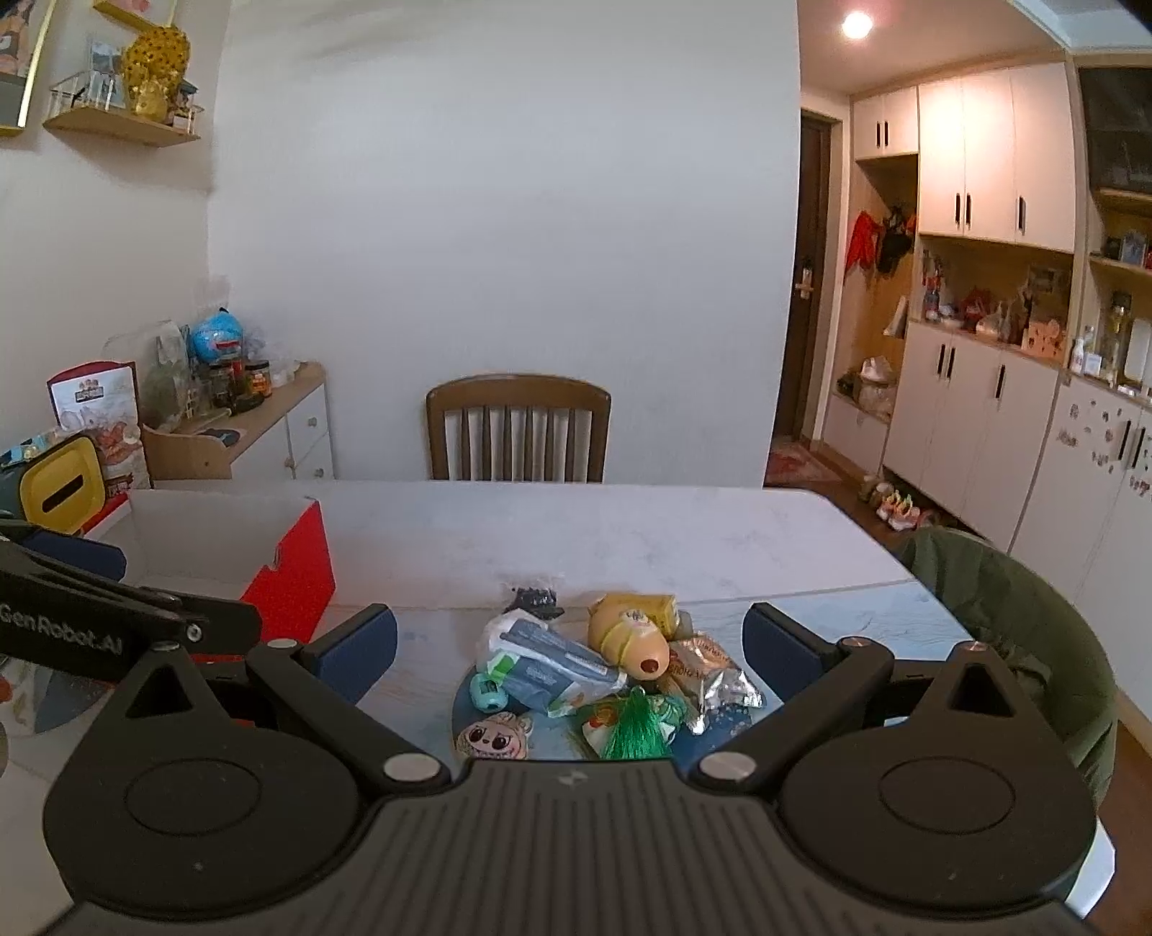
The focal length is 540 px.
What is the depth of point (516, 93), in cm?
110.6
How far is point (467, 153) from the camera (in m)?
1.159
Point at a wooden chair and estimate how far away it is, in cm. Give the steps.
Pixel: (519, 429)
Opposite edges: (426, 426), (609, 430)
Size in pixels = √((609 - 426)² + (430 - 426)²) = 183 px
Actual size ≈ 45.2 cm
Depth = focal length · actual size / size in pixels = 540 · 45.2 / 183 = 133.4 cm
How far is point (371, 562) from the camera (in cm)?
59.2
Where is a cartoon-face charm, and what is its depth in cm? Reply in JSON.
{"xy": [494, 736], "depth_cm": 34.8}
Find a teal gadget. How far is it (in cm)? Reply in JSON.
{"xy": [490, 693], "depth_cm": 40.1}
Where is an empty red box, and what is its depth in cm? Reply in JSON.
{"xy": [292, 577], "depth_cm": 43.4}
